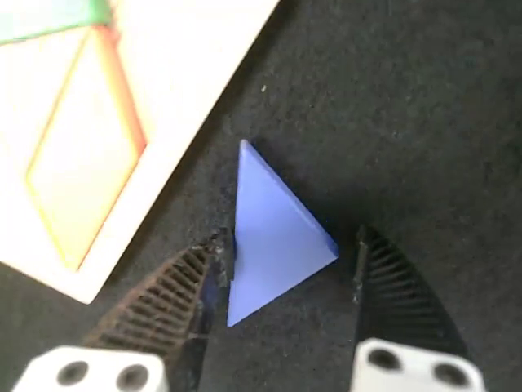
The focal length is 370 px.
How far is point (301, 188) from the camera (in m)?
0.120
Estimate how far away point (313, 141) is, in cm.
11.4
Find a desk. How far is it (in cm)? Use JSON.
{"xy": [408, 82], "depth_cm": 10.7}
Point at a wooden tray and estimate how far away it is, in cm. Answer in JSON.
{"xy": [187, 91], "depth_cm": 10.6}
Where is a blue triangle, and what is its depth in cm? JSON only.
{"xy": [274, 237], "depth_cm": 12.3}
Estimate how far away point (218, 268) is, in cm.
11.9
